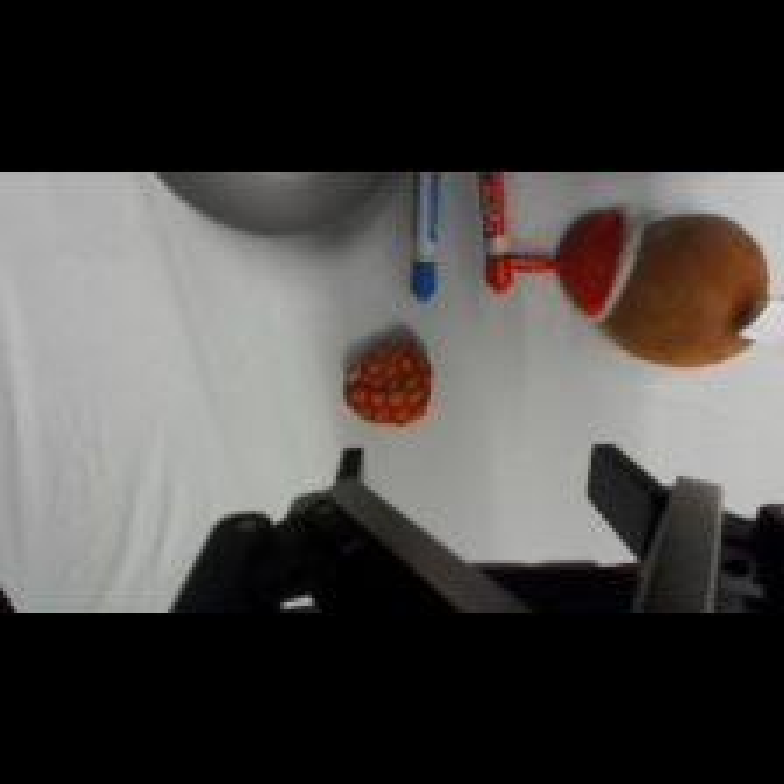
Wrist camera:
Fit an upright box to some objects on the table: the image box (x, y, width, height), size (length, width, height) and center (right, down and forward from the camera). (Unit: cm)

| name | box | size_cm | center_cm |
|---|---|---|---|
| brown plush toy | [560, 214, 210, 154] | [10.3, 9.3, 8.4] | [17.8, -7.3, 29.7] |
| orange patterned ball | [343, 340, 87, 87] | [6.2, 5.8, 5.4] | [-0.3, -1.4, 33.6] |

